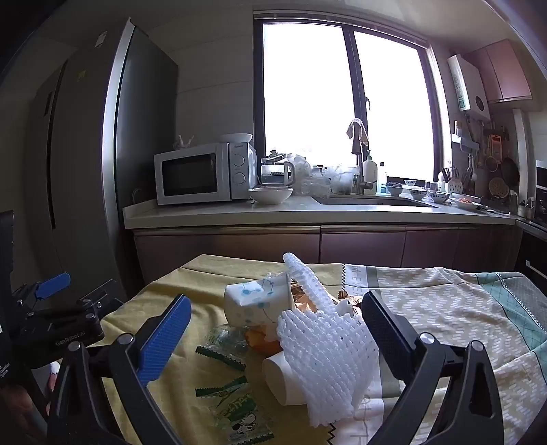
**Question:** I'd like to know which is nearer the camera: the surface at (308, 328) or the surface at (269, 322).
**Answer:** The surface at (308, 328), by the look of it.

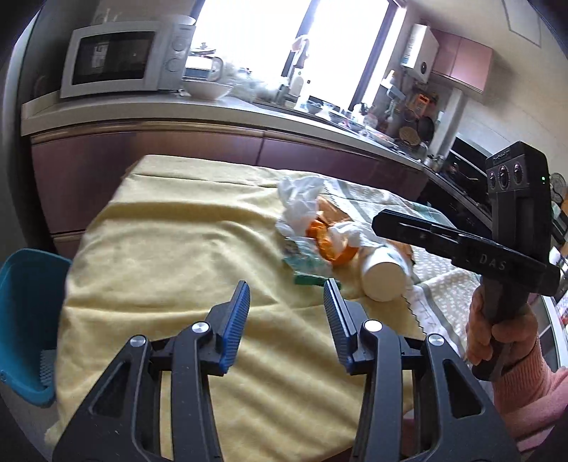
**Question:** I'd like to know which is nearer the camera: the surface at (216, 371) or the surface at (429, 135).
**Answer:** The surface at (216, 371), by the look of it.

